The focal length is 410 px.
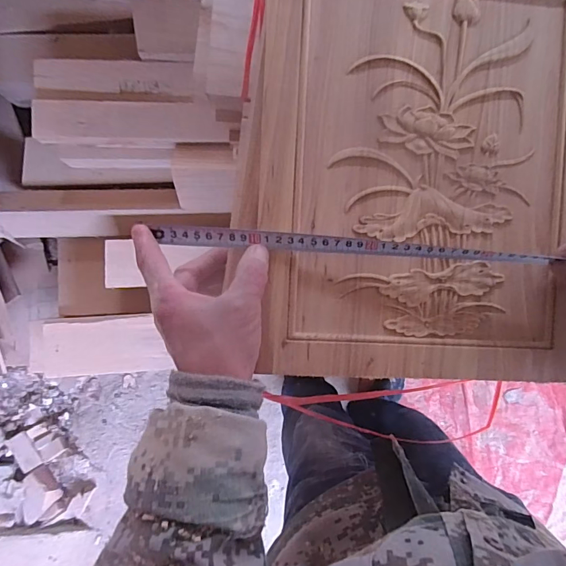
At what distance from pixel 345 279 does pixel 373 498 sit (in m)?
0.315

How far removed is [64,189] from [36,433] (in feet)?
2.502

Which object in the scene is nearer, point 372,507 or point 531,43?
point 531,43

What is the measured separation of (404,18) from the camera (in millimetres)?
357

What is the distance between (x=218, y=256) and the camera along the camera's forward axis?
39.2cm

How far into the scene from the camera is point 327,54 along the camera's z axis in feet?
1.173

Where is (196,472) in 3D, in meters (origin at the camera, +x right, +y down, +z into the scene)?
(-0.055, 0.125, 0.273)

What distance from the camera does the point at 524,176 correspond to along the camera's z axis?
0.357m

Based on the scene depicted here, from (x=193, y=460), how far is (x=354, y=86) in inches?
12.80

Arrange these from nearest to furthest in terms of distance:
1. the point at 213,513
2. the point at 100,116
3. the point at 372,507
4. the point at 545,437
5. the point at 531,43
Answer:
the point at 213,513
the point at 531,43
the point at 372,507
the point at 100,116
the point at 545,437

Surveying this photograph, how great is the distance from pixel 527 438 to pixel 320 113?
1.371m

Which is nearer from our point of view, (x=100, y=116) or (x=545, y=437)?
(x=100, y=116)

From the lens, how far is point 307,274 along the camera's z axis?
0.363m

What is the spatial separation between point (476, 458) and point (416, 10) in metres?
1.346

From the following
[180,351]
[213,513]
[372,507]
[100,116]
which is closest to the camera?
[213,513]

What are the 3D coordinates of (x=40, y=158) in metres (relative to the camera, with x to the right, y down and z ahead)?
(-0.568, -0.293, 1.045)

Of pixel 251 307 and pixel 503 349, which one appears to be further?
pixel 503 349

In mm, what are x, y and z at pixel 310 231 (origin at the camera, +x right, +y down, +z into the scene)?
(26, -45, 362)

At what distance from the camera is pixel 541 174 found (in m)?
0.357

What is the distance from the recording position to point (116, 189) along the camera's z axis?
1.077 metres

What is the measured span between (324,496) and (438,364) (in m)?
0.287

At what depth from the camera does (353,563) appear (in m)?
0.268

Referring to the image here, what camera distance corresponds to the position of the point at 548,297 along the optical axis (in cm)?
35.4
